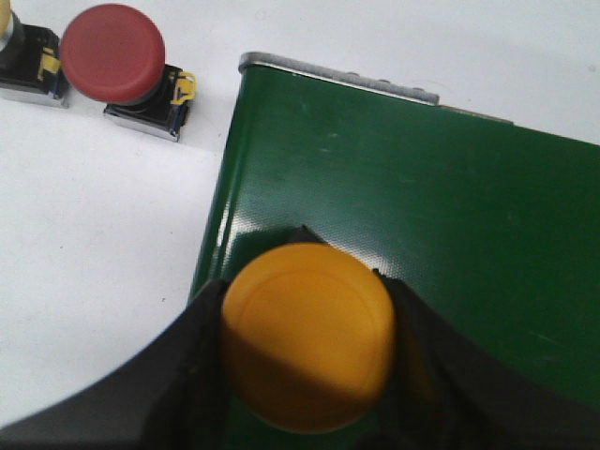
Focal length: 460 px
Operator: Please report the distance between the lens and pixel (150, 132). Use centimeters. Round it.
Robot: 24 cm.
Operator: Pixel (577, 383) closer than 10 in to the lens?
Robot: Yes.
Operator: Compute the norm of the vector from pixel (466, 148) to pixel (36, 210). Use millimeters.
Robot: 210 mm.
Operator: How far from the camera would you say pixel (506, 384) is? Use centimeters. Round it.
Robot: 7 cm.
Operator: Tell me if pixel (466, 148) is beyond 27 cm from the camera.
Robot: No.
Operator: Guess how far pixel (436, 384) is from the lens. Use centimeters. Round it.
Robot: 8 cm.
